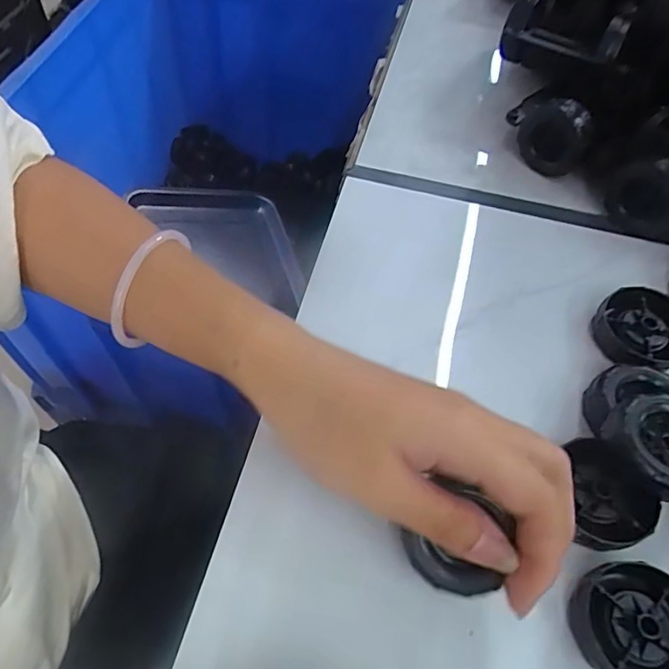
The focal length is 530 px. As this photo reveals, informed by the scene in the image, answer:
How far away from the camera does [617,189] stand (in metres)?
0.339

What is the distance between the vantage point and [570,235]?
1.130 feet

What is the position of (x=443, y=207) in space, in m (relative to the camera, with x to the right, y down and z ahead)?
(0.070, -0.083, 0.357)

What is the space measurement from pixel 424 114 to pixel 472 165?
2.60 inches

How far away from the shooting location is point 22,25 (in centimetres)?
131.3

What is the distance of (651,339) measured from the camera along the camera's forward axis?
0.291 m

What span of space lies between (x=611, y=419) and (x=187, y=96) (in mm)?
919

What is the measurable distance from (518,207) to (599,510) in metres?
0.196

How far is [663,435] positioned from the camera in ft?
0.804

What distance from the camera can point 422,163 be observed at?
0.376m

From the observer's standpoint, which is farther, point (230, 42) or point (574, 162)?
point (230, 42)

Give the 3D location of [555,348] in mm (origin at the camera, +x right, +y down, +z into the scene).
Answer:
(118, 8, 297)

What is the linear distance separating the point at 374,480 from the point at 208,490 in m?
0.297

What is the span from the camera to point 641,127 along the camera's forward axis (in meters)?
0.333

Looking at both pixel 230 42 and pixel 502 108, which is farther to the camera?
pixel 230 42

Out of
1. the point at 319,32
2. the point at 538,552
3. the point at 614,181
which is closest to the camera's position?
the point at 538,552

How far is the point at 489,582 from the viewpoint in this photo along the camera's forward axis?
8.30 inches

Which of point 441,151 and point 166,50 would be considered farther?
point 166,50

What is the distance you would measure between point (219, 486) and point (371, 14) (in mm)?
737

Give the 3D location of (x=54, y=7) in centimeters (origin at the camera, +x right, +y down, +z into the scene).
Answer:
(-101.6, -118.3, 185.4)

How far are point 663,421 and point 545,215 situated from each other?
15.8 centimetres

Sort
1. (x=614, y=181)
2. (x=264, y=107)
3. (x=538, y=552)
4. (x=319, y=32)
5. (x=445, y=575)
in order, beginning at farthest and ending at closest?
1. (x=264, y=107)
2. (x=319, y=32)
3. (x=614, y=181)
4. (x=445, y=575)
5. (x=538, y=552)

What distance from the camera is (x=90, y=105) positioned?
945 mm
